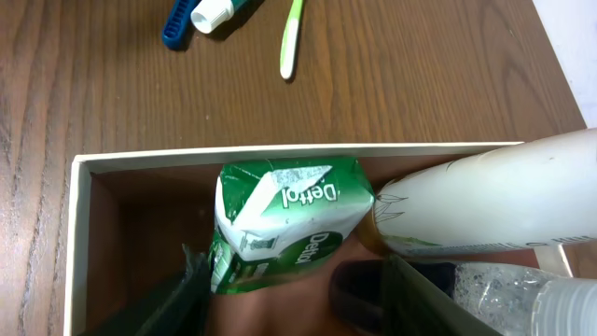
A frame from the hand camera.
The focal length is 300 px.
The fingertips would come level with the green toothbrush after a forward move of 17.6 centimetres.
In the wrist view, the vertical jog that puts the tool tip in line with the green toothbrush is 7.5 centimetres up.
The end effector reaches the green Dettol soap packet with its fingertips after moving 0.1 centimetres to the left, 1.8 centimetres up and 1.4 centimetres forward.
